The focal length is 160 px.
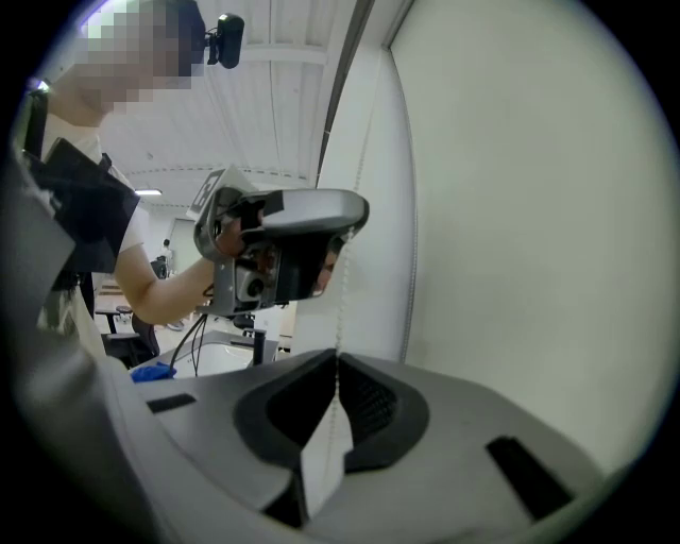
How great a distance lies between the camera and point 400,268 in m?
0.248

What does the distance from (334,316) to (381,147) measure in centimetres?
32.7

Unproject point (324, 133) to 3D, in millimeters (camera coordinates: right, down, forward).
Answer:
(-159, -1338, 1276)

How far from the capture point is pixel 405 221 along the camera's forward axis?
0.259 metres

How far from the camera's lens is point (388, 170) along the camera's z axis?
26.4cm

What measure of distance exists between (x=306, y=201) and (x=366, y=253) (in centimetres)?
15.1

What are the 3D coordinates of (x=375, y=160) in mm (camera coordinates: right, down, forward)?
(64, -204, 261)

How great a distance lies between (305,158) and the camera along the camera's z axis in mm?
1853

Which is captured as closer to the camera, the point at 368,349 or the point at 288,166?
the point at 368,349

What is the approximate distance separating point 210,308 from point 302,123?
200.5cm

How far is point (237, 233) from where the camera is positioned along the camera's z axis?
4.76 inches

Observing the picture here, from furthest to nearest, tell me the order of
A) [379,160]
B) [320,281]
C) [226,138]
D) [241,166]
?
[241,166] > [226,138] > [379,160] > [320,281]

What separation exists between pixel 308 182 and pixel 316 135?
1.035 meters

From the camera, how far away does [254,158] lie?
6.053 feet

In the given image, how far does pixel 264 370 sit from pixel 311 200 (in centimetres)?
10.6

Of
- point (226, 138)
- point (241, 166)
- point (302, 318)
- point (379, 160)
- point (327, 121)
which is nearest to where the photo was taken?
point (302, 318)

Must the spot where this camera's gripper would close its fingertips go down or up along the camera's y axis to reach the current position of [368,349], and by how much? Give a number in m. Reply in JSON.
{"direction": "down", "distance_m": 0.064}

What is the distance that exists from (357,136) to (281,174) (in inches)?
98.16

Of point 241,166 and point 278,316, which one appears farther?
point 241,166

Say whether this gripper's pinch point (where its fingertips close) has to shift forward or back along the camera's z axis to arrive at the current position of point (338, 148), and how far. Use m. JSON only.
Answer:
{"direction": "forward", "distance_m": 0.142}

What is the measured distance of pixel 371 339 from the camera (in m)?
0.228

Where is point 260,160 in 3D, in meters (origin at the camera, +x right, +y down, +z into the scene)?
(-1.143, -1.571, 1.890)

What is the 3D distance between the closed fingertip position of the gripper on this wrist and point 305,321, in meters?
0.110

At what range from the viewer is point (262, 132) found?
1.406m

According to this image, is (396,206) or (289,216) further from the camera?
(396,206)

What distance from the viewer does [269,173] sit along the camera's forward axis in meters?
2.183

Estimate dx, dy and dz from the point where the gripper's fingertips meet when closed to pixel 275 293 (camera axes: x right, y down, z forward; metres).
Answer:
(-0.054, -0.032, 0.037)
